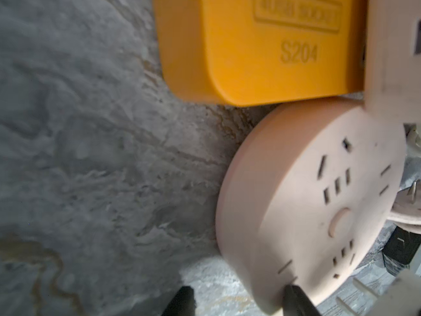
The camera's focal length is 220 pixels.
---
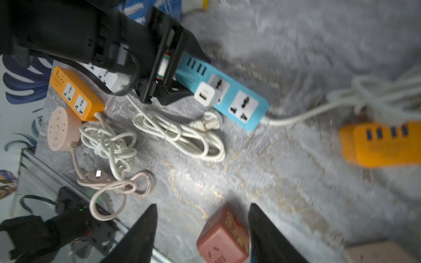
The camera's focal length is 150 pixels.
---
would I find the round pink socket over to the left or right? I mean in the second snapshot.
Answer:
left
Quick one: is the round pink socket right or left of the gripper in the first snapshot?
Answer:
right
